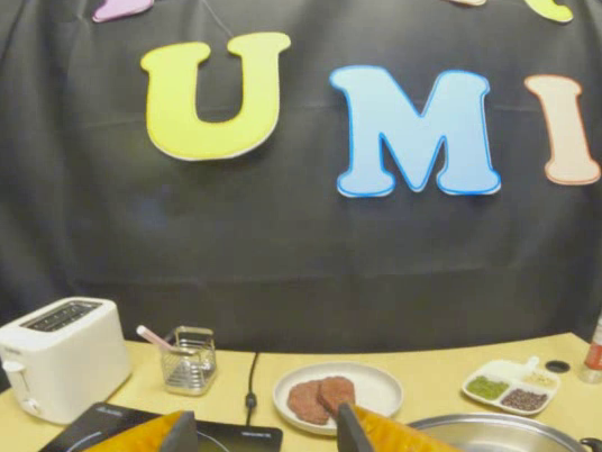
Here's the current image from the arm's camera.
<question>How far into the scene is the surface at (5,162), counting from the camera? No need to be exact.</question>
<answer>About 74 centimetres</answer>
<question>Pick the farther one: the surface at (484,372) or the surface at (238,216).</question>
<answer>The surface at (238,216)</answer>
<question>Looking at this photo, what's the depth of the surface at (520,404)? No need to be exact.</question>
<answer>About 43 centimetres</answer>
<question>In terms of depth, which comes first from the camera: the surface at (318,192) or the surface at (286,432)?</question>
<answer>The surface at (286,432)</answer>
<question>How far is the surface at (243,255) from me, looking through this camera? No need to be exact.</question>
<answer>About 77 centimetres</answer>
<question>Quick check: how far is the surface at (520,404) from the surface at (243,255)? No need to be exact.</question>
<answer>About 64 centimetres</answer>
